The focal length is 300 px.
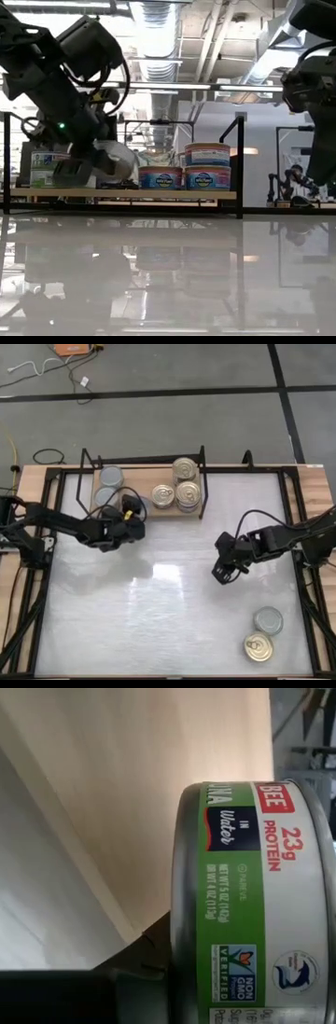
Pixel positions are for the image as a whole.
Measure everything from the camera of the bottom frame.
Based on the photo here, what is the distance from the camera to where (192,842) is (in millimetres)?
68

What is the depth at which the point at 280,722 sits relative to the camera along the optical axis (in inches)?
106.52

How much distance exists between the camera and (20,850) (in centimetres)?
14.3

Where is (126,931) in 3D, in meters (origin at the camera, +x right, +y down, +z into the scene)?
(-0.018, 0.033, 0.137)

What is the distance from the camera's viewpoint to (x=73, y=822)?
100mm

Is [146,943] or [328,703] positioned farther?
[328,703]

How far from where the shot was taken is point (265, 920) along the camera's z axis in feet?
0.191

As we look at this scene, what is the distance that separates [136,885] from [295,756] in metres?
3.488

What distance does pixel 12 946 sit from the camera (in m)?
0.147

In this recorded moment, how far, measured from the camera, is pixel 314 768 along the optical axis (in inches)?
125.03

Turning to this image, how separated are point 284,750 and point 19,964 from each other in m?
3.194

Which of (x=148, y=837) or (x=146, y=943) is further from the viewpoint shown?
(x=148, y=837)

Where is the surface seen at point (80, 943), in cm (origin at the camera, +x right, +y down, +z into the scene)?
(-4.9, 5.0, 18.1)

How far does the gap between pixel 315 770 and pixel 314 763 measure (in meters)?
0.287

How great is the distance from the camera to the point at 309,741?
3.323 m

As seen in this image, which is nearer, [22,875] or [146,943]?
[146,943]

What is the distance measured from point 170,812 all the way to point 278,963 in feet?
0.325
